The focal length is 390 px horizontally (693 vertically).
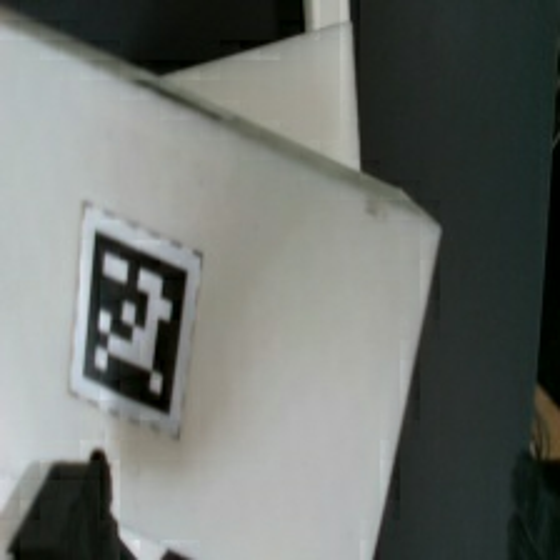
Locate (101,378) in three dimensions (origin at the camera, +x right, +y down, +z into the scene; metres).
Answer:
(-0.041, 0.013, 0.088)

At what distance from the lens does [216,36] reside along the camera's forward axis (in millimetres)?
240

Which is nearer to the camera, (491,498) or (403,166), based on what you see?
(403,166)

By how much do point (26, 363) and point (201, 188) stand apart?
46 mm

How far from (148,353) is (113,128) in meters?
0.028

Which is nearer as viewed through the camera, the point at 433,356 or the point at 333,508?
the point at 333,508

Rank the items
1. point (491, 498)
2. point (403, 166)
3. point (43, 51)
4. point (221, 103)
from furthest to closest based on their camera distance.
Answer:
point (491, 498) > point (403, 166) > point (221, 103) > point (43, 51)

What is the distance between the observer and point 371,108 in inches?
10.10

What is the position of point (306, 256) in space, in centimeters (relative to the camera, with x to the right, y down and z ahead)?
(0.5, -0.2, 8.2)

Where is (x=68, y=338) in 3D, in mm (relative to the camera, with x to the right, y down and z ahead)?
(-47, 8, 87)

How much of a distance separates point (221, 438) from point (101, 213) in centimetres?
3.7

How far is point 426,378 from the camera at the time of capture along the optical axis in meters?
0.293

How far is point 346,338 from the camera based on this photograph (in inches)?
3.34

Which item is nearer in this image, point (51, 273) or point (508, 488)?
point (51, 273)

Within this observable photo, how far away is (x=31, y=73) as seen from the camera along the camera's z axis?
7.9 cm

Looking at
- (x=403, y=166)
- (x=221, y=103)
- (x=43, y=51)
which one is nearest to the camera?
(x=43, y=51)

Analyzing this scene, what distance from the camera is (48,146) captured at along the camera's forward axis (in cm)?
8.1

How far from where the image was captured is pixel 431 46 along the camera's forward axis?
0.837 ft

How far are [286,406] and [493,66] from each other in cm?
24.3

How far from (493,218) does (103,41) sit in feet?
0.867

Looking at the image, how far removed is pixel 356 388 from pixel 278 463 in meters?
0.020

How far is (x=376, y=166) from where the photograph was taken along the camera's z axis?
0.862 ft

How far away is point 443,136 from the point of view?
266mm
